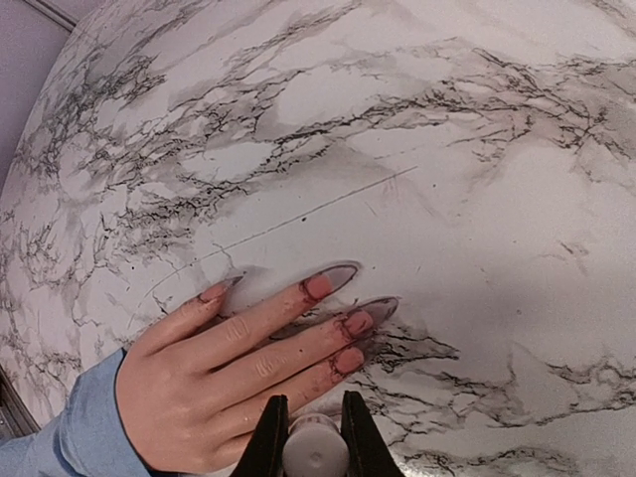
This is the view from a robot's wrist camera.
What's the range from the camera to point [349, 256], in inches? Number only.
6.2
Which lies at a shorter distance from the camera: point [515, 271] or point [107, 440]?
point [515, 271]
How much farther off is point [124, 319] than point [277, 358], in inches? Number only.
3.1
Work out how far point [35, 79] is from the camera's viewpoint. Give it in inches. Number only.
22.7
